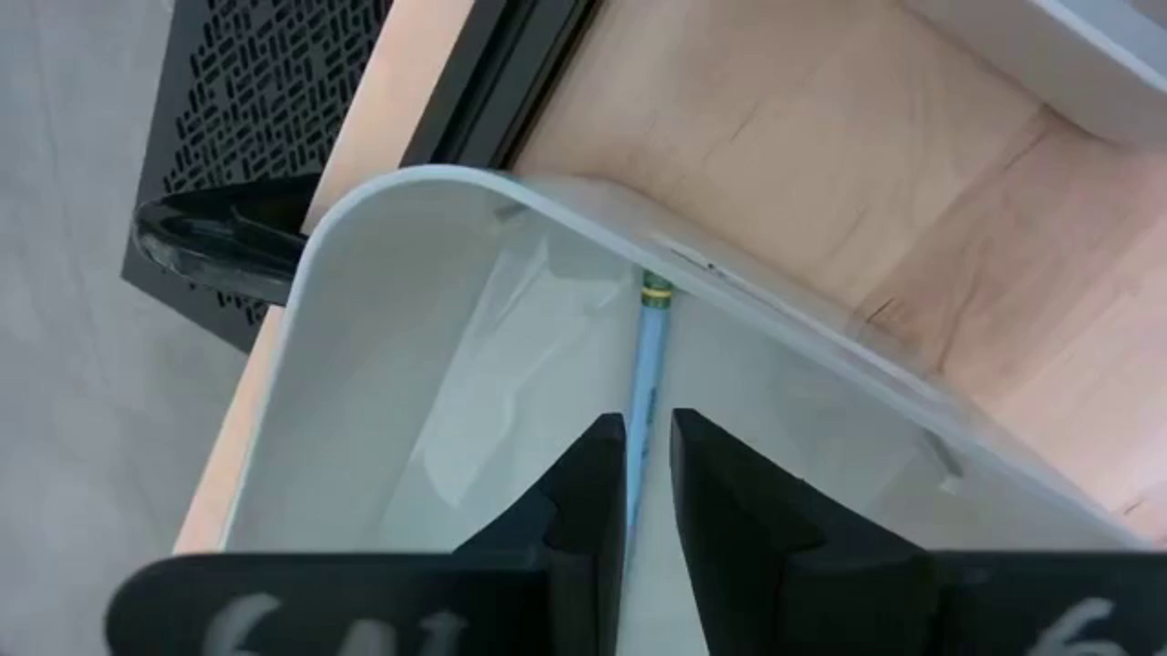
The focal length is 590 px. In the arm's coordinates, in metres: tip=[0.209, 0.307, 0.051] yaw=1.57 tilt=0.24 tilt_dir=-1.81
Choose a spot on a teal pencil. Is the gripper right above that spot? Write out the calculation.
Teal pencil: at (648, 390)
Going straight down, the gripper lands at: (673, 348)
Error right in the image: about -0.006 m
Error up in the image: about -0.012 m
Image right, in the arm's axes = (cos(yaw), sin(yaw)) = (cos(1.57), sin(1.57)) = (0.001, 1.000)
Image up, in the arm's axes = (-sin(yaw), cos(yaw)) = (-1.000, 0.001)
Move = error right * image right + error up * image up = -0.006 * (0.001, 1.000) + (-0.012) * (-1.000, 0.001) = (0.012, -0.006) m
New position = tip + move = (0.209, 0.307) + (0.012, -0.006) = (0.221, 0.301) m
Length of the move = sqrt(0.012^2 + (-0.006)^2) = 0.013 m
Lined up (within 0.02 m)? 0.013 < 0.02, so yes
